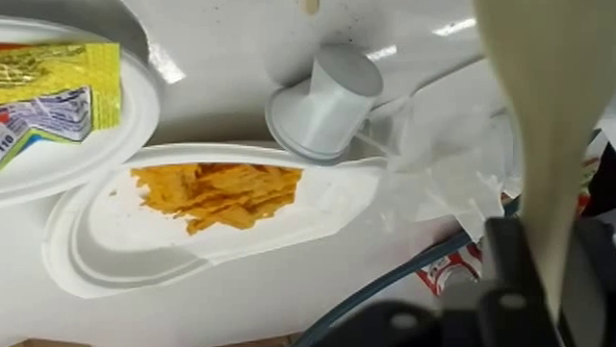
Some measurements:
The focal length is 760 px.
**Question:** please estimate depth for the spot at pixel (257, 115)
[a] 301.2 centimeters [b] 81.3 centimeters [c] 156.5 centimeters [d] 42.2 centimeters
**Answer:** [d] 42.2 centimeters

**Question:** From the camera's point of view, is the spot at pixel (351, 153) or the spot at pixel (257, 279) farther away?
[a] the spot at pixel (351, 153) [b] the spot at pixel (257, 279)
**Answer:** [b] the spot at pixel (257, 279)

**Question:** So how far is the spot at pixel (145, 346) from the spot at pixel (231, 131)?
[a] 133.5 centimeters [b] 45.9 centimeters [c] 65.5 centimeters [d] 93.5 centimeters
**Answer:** [b] 45.9 centimeters

